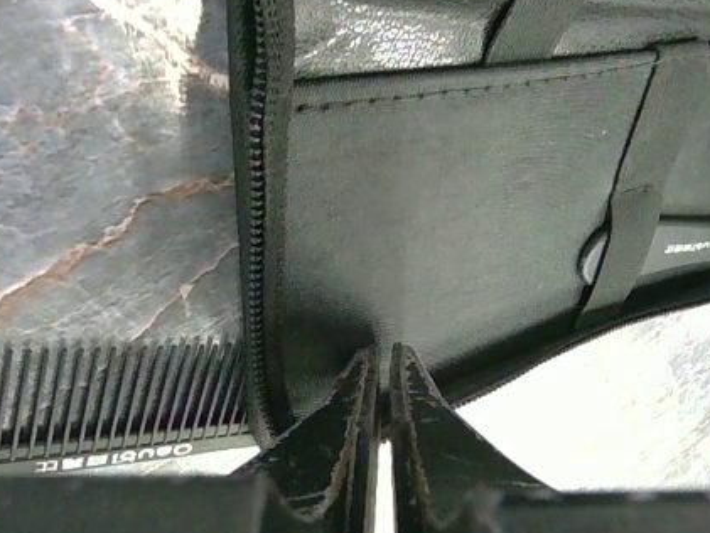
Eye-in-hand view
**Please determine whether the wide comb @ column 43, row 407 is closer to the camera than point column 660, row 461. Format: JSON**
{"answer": true}

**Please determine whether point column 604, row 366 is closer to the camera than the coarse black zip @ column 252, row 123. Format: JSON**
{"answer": false}

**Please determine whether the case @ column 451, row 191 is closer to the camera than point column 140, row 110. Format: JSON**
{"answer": false}

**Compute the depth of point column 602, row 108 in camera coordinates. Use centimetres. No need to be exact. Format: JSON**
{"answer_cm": 15}

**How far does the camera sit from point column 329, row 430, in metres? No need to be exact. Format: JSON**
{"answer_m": 0.10}

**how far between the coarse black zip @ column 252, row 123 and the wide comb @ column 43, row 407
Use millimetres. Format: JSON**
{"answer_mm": 66}

